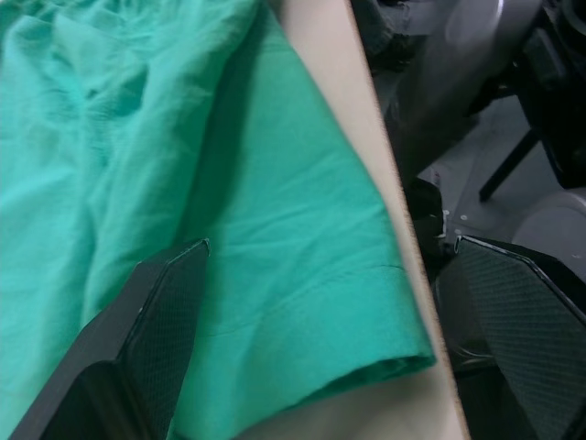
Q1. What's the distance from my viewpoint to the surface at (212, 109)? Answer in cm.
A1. Approx. 15.4 cm

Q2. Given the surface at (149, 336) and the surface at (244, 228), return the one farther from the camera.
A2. The surface at (244, 228)

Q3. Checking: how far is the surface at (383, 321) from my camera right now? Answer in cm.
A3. Approx. 10.0 cm

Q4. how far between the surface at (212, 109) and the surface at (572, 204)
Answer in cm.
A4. Approx. 22.4 cm

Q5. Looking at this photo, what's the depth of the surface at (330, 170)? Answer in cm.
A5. Approx. 14.1 cm

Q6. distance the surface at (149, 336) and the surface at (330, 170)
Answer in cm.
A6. Approx. 9.6 cm

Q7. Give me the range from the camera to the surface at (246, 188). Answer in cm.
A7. Approx. 14.1 cm

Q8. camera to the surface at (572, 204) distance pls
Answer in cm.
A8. Approx. 22.2 cm

